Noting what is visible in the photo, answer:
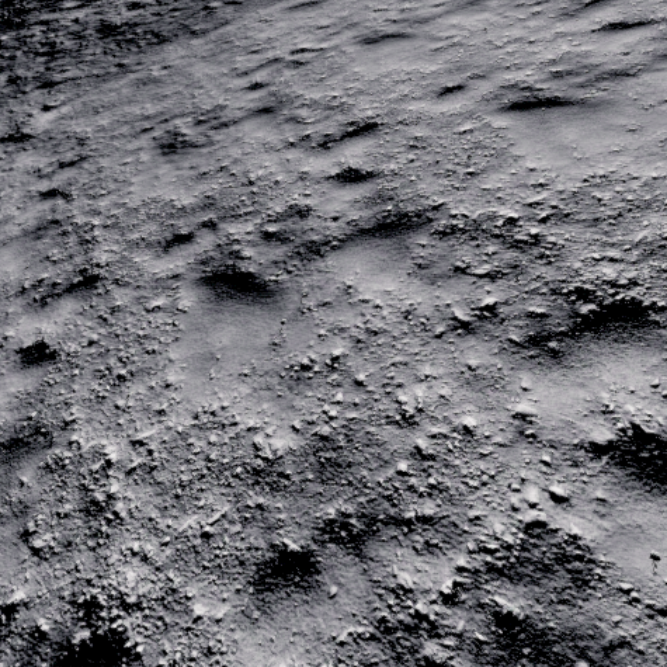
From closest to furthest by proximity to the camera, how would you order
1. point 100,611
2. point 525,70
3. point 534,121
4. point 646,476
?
point 646,476, point 100,611, point 534,121, point 525,70

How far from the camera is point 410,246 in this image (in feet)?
14.0

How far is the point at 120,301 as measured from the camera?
5.31 metres

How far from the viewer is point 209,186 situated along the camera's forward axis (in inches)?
247

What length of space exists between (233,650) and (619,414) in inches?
107

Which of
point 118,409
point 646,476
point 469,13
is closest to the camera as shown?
point 646,476

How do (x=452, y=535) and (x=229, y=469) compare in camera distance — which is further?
(x=229, y=469)

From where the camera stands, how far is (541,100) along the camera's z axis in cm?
497

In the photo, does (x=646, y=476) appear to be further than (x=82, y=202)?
No

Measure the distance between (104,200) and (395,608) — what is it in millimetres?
6945

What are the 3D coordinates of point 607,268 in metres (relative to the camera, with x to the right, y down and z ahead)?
(2.16, -0.52, 3.40)

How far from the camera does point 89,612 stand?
3297 millimetres

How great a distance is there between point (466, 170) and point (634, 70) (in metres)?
2.38

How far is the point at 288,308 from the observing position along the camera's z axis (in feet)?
14.2

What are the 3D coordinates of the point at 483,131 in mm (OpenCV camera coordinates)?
(1767, -2385, 4970)

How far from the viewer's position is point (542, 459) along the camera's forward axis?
111 inches

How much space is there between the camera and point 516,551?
261cm

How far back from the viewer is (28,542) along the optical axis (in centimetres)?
379

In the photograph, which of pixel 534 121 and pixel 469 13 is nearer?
pixel 534 121

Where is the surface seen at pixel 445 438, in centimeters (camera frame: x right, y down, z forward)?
(77, 70, 310)

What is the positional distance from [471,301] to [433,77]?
166 inches

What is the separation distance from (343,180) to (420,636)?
4.43m

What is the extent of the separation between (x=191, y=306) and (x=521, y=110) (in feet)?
14.5
